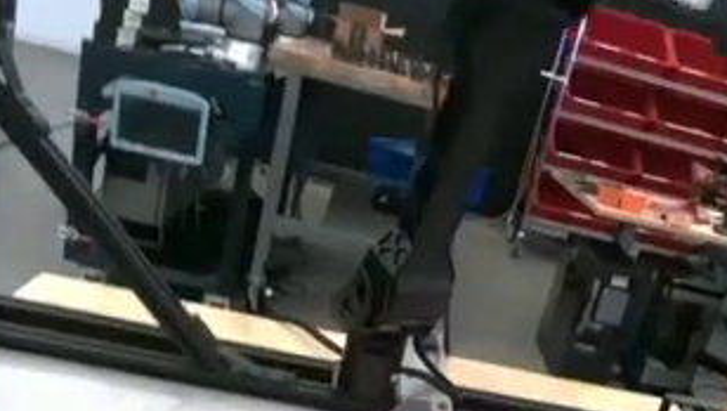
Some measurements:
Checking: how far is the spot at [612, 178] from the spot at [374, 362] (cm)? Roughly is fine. 327 cm
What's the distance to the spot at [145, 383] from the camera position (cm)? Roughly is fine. 66 cm
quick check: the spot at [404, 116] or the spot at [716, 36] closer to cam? the spot at [716, 36]
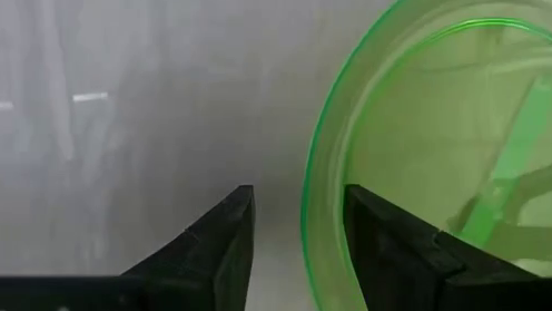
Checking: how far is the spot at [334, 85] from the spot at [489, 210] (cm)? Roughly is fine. 8 cm
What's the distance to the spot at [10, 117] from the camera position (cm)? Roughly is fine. 9 cm
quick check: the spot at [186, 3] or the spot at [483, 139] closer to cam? the spot at [186, 3]
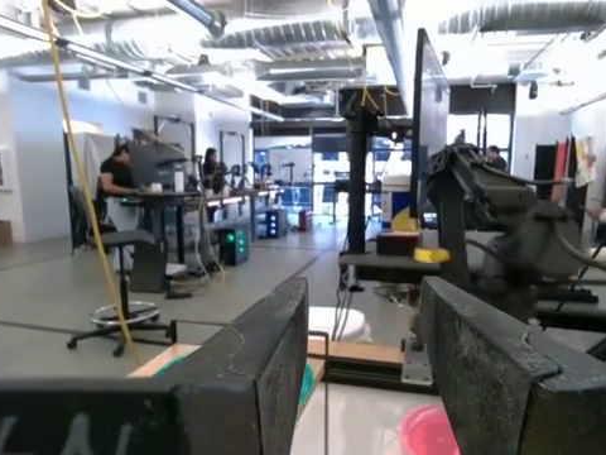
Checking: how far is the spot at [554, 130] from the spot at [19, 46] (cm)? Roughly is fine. 659 cm
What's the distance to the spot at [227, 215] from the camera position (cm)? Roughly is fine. 551 cm
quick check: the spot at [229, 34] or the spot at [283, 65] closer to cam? the spot at [229, 34]
